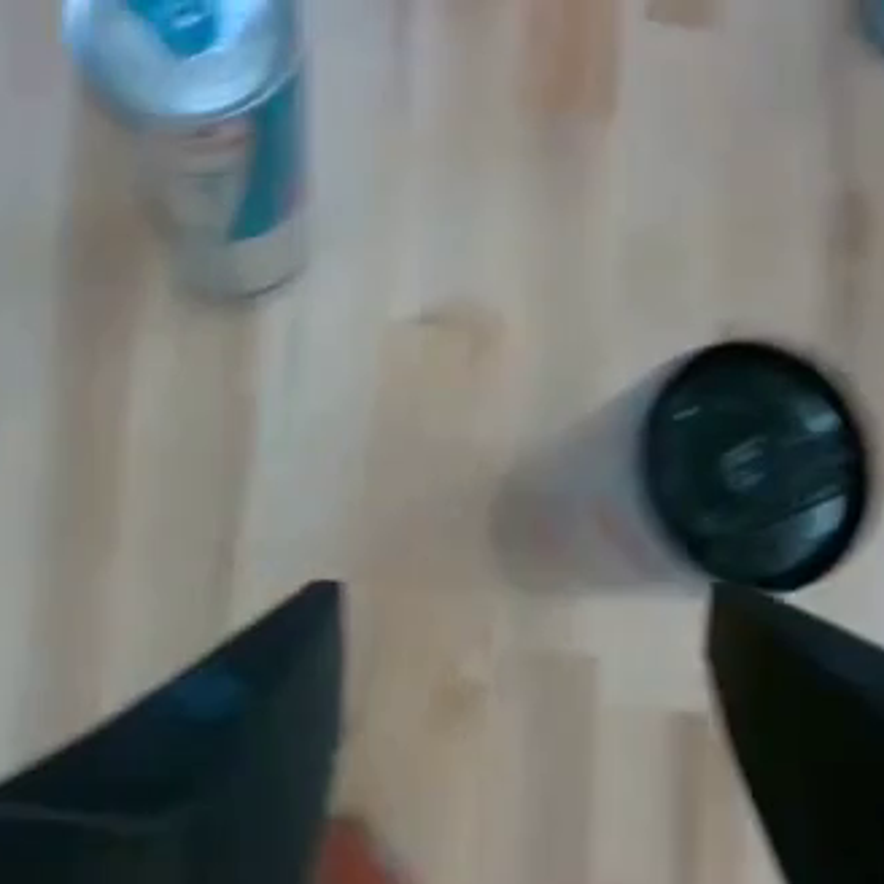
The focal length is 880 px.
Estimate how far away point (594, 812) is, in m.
0.322
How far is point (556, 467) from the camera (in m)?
0.337
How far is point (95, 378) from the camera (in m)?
0.314
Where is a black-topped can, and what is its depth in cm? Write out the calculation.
Position in the image: (702, 486)
Edges: (683, 582), (686, 356)
Apparent size = sqrt((686 - 683)^2 + (582 - 356)^2) = 226 px
True size ≈ 4.7 cm
Depth = focal length * true size / apparent size = 880 * 4.7 / 226 = 18.3 cm
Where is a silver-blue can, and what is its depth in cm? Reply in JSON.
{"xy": [192, 63], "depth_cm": 19.8}
